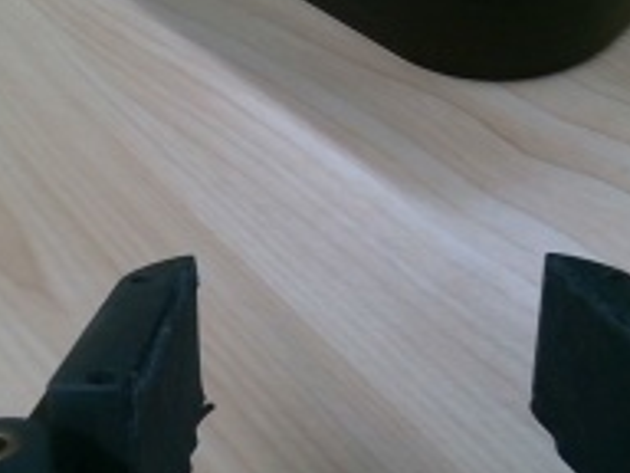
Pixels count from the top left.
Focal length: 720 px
[request] Could you estimate how far pixel 615,448 is from the camera?
[A] 80 mm
[B] 141 mm
[reply] [A]
[request] From the camera's point of view, is pixel 480,251 more than 300 mm away?
[A] No
[B] Yes
[reply] [A]
[request] distance pixel 480,251 and pixel 80,133
[A] 110 mm
[B] 37 mm
[C] 77 mm
[D] 53 mm
[reply] [A]
[request] What's the camera's distance to pixel 621,96?
[A] 671 mm
[B] 352 mm
[C] 185 mm
[D] 97 mm
[reply] [C]
[request] Length of the straight line joining pixel 621,96 and pixel 90,47?
[A] 148 mm
[B] 243 mm
[reply] [A]
[request] Tell me how far into the scene pixel 90,47 sits, measured from the camera.
[A] 122 mm
[B] 210 mm
[reply] [B]
